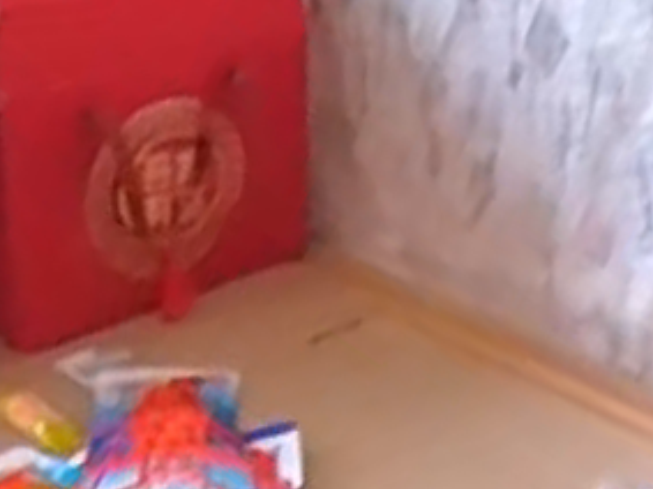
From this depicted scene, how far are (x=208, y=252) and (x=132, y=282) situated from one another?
6.9cm

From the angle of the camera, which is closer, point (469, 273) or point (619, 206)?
point (619, 206)

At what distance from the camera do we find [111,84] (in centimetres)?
105.0

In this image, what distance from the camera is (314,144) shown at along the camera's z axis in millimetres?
1218

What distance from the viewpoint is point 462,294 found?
3.785ft

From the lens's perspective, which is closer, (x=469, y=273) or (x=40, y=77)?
(x=40, y=77)

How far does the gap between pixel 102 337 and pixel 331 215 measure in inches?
9.02

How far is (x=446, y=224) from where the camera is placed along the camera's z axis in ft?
3.774

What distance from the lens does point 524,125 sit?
1.079 meters

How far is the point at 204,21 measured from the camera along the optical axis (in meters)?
1.077

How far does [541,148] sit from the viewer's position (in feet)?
3.514

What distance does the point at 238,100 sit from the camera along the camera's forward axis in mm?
1122

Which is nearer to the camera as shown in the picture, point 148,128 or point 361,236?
point 148,128

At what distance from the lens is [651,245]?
1.029 m

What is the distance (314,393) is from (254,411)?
0.047 meters

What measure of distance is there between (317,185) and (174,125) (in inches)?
7.22

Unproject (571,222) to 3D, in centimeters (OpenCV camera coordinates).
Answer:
(17.2, -1.6, 106.9)

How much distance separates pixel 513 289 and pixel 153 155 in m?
0.278

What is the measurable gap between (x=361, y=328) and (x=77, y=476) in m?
0.272

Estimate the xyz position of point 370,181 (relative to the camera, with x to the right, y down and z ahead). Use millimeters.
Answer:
(34, -49, 1193)

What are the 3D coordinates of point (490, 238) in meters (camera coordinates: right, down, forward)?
(0.121, -0.004, 1.123)
